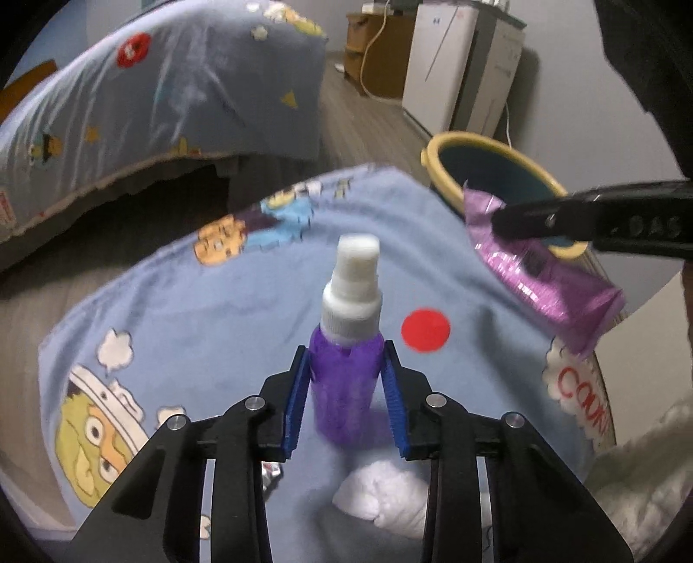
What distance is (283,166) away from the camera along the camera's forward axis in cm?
53.9

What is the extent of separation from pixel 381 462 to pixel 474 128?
98.3 cm

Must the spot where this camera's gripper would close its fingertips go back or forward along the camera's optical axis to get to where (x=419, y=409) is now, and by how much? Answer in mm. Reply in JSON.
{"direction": "back", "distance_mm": 54}

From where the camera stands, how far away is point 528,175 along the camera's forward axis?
35.2cm

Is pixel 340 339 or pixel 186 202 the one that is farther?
pixel 186 202

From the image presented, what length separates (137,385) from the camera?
0.511ft

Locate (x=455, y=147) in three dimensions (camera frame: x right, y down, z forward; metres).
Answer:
(0.168, -0.214, 0.348)

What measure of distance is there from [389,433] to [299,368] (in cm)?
10.3

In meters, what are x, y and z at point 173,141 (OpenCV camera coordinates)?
(-0.306, -0.255, 0.346)

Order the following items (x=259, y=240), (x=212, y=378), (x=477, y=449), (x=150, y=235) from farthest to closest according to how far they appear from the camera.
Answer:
(x=150, y=235) > (x=259, y=240) > (x=212, y=378) > (x=477, y=449)

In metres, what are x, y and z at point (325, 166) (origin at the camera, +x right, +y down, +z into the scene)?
(-0.064, -0.347, 0.715)

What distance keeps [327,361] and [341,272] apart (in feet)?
0.124

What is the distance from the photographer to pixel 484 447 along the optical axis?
0.061 metres

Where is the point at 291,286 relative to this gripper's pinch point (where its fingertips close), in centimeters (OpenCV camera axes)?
(-4.5, -3.5, 8.6)

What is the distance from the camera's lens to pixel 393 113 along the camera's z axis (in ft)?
3.371

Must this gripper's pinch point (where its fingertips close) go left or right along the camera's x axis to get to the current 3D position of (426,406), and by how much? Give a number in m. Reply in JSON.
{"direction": "right", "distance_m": 0.025}

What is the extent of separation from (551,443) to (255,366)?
248mm

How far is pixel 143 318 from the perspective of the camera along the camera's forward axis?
0.608ft

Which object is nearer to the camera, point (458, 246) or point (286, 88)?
point (458, 246)

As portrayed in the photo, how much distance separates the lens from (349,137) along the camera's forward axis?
0.834 meters

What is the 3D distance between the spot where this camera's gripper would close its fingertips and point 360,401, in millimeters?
25

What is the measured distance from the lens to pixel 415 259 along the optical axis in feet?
0.758

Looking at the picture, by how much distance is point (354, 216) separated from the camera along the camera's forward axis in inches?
9.92

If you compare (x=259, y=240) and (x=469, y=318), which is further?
(x=259, y=240)

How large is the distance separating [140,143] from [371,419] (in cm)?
55.8

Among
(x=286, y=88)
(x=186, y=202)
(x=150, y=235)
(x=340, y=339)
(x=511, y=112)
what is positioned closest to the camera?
(x=340, y=339)

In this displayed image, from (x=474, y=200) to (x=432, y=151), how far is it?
207 millimetres
